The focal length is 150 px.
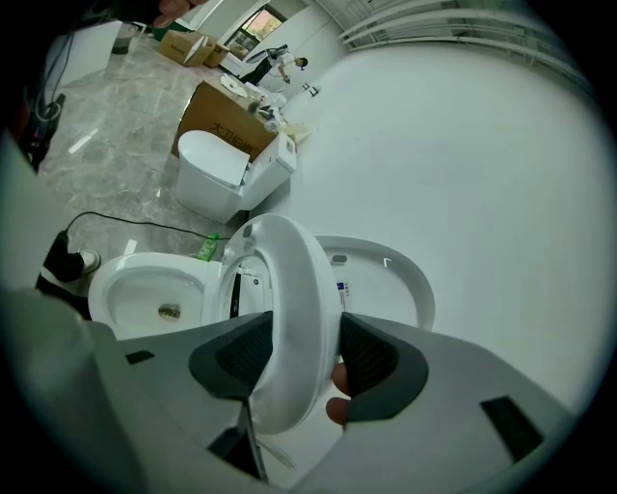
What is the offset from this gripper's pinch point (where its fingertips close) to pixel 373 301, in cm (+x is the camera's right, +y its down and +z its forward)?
(15.9, 7.8, 19.5)

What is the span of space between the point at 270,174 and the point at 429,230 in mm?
707

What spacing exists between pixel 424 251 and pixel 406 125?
0.544m

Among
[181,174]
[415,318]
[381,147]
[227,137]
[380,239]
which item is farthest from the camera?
[227,137]

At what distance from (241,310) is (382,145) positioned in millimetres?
814

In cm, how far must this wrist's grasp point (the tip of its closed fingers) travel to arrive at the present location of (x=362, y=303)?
26.0

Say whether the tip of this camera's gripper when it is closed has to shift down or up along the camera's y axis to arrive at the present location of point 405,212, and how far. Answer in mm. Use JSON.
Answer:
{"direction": "up", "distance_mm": 142}

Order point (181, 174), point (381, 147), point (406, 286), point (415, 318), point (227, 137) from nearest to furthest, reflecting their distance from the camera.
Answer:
point (415, 318) < point (406, 286) < point (381, 147) < point (181, 174) < point (227, 137)

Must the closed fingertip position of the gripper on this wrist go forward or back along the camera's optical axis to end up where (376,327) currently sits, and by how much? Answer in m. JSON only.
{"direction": "back", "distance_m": 0.038}

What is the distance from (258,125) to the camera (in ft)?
2.647

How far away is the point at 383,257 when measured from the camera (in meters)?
0.323

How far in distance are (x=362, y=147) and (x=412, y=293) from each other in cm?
62.1

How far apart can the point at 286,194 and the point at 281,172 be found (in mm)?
172

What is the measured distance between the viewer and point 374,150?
1.686 ft

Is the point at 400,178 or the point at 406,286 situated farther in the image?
the point at 400,178

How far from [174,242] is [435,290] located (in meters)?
1.213

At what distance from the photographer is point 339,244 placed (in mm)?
368

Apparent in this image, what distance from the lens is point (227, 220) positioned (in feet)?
3.261

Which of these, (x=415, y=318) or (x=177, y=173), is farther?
(x=177, y=173)

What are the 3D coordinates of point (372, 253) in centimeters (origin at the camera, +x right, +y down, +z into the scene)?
(15.9, 2.3, 33.5)

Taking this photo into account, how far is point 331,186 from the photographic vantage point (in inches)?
24.13

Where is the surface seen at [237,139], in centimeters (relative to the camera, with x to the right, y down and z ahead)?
(-50.3, -76.0, 86.7)

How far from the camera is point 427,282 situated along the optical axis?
24.3cm

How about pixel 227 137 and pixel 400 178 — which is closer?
pixel 400 178

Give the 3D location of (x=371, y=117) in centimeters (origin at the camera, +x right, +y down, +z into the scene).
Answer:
(34.5, -67.6, 59.3)

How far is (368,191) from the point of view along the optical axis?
0.473 meters

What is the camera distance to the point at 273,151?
0.695 meters
